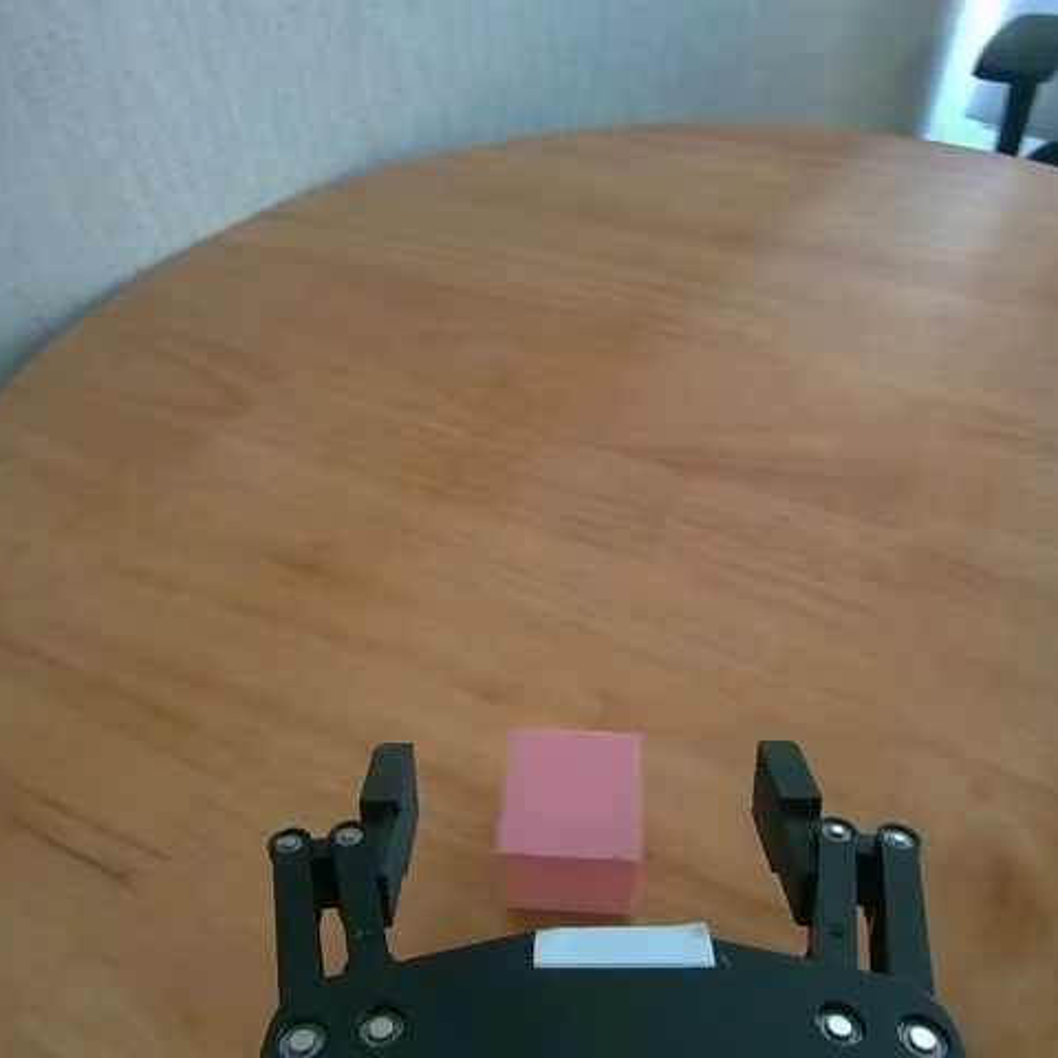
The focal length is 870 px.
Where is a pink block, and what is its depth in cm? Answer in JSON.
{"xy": [569, 827], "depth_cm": 18.1}
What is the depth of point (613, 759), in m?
0.192
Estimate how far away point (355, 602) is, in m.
0.266
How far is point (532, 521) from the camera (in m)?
0.287
